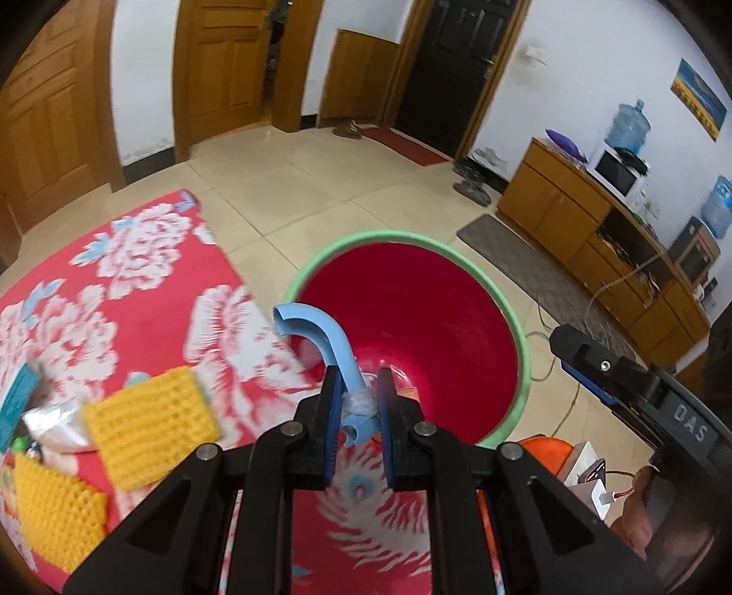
Estimate depth: the surface at (176,147). No need to be exact. Around 123cm.
Does the surface at (189,319) appear closer to the camera than the surface at (300,111) in this picture? Yes.
Can you tell me whether the surface at (431,437) or the surface at (516,381) is closer to the camera? The surface at (431,437).
Report the depth value at the surface at (438,158). No need to be exact. Around 207cm.
